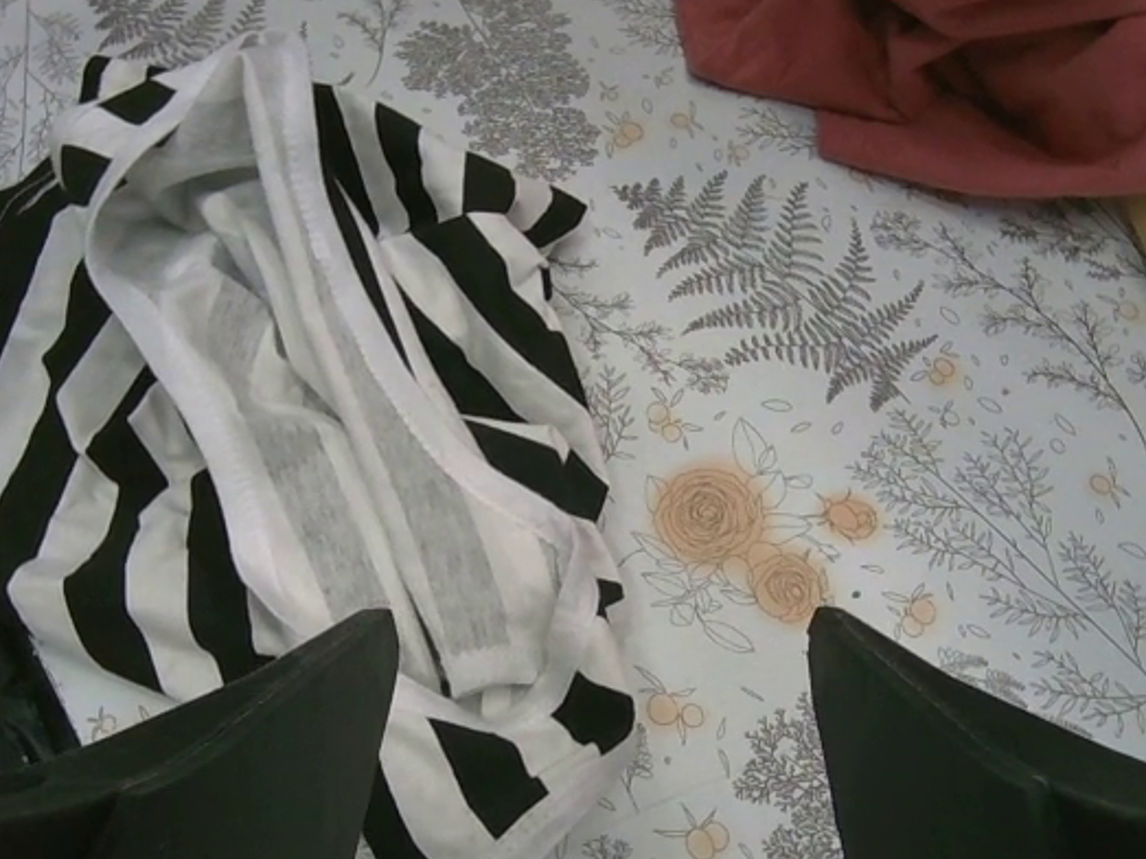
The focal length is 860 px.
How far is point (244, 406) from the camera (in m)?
0.289
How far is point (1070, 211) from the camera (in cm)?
39.8
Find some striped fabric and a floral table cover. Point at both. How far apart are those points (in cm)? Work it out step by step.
Striped fabric: pixel (244, 391), depth ≈ 29.2 cm
Floral table cover: pixel (917, 410), depth ≈ 35.8 cm
Difference in the image plane ≈ 25.3 cm
Depth difference = 35.8 − 29.2 = 6.6 cm
Straight-line distance = √(difference in the image plane² + depth difference²) = √(25.3² + 6.6²) = 26.1 cm
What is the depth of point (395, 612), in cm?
27.0
